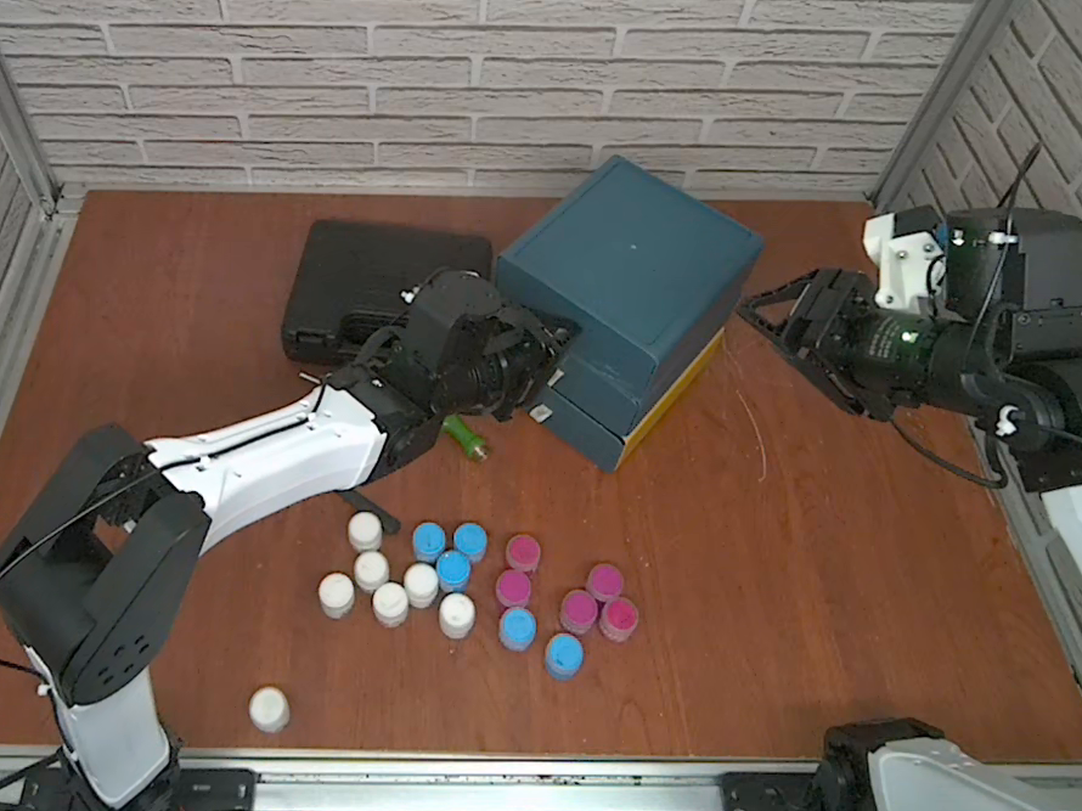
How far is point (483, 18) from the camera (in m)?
1.059
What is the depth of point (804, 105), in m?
1.159
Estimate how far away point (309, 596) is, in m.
0.858
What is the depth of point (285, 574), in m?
0.891
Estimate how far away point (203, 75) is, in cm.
112.1
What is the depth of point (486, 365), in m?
0.738
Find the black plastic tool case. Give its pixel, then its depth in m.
(330, 266), 1.088 m
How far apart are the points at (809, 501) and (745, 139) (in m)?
0.501
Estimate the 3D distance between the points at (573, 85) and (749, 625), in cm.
66.0
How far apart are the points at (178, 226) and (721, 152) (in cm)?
75.6
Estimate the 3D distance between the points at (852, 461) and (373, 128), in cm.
71.2
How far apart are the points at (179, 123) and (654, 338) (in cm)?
70.9
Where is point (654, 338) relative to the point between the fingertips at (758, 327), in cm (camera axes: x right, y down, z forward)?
-5.2, 1.6, 11.1
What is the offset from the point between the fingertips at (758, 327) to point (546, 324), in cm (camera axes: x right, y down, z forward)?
-14.7, 0.4, 13.2
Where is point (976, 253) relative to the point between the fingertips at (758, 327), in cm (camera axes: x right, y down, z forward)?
5.4, -5.3, -18.6
